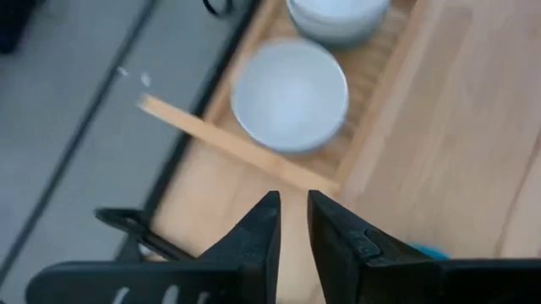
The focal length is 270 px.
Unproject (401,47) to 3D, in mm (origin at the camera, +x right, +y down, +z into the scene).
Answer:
(210, -175, 444)

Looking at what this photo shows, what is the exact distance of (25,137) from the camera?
5.248 ft

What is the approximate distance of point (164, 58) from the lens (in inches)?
60.30

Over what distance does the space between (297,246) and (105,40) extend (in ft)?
5.932

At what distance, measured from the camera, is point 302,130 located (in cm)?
38.4

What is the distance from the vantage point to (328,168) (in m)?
0.433

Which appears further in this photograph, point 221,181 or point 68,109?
point 68,109

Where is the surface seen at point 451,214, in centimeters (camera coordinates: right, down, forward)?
(25.9, 8.6, 39.2)

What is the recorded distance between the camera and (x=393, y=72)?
0.443m

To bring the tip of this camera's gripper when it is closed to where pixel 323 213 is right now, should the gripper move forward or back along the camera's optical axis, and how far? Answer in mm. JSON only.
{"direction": "back", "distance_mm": 27}

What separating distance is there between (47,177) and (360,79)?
1.784 meters

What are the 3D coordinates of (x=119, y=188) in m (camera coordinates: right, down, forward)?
(-0.803, 0.180, 1.425)

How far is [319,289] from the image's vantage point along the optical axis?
402mm

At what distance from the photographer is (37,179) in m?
1.528

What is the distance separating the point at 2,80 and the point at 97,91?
711mm

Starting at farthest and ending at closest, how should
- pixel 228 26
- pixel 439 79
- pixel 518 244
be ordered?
pixel 228 26
pixel 439 79
pixel 518 244

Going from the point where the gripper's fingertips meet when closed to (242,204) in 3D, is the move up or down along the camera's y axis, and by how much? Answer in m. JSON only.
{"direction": "down", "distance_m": 0.063}

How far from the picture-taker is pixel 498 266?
0.113 ft

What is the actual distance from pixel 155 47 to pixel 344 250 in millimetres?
1763

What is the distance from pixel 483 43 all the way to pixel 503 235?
0.969 ft

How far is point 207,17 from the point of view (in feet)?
5.018

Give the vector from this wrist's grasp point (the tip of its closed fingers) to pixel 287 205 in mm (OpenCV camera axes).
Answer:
(14, 61, 322)

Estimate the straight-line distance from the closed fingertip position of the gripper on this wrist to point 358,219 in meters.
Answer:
0.035

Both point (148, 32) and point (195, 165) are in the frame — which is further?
point (148, 32)

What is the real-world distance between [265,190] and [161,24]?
1539mm

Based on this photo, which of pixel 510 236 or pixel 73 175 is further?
pixel 73 175

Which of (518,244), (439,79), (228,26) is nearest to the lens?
(518,244)
